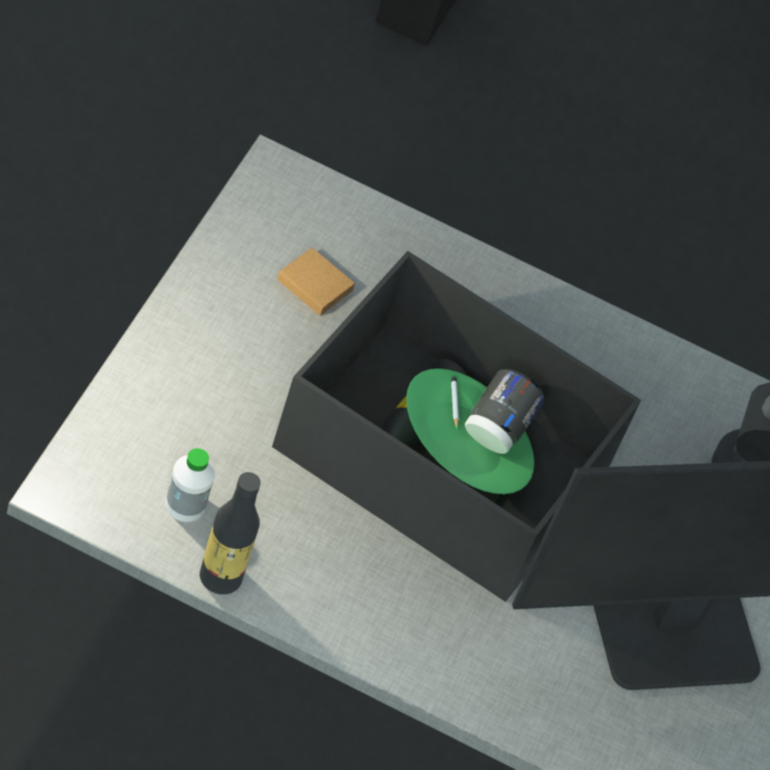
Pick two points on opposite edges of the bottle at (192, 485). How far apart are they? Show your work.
Physical size ≈ 5.4 cm
Edge pixels: (171, 479), (210, 490)
Apparent size = √((210 − 171)² + (490 − 479)²) = 41 px
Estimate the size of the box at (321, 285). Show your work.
Physical size ≈ 9.3 cm
Edge pixels: (292, 261), (338, 300)
Apparent size = √((338 − 292)² + (300 − 261)²) = 60 px
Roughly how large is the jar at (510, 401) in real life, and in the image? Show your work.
Physical size ≈ 11.8 cm
Edge pixels: (481, 444), (528, 377)
Apparent size = √((528 − 481)² + (444 − 377)²) = 82 px
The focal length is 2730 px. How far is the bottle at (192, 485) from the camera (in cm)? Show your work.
Distance from the camera = focal length × physical size / apparent size = 2730 × 5.4 / 41 = 359.6 cm
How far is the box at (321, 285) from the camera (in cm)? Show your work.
Distance from the camera = focal length × physical size / apparent size = 2730 × 9.3 / 60 = 423.2 cm
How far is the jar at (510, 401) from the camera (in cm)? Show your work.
Distance from the camera = focal length × physical size / apparent size = 2730 × 11.8 / 82 = 392.9 cm
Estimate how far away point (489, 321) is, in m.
3.92
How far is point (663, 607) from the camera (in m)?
3.80
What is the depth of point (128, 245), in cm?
501.8
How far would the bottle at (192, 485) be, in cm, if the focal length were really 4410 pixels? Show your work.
Distance from the camera = focal length × physical size / apparent size = 4410 × 5.4 / 41 = 580.8 cm
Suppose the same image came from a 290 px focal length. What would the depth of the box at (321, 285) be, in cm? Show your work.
Distance from the camera = focal length × physical size / apparent size = 290 × 9.3 / 60 = 45.0 cm
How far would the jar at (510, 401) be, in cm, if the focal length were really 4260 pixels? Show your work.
Distance from the camera = focal length × physical size / apparent size = 4260 × 11.8 / 82 = 613.0 cm
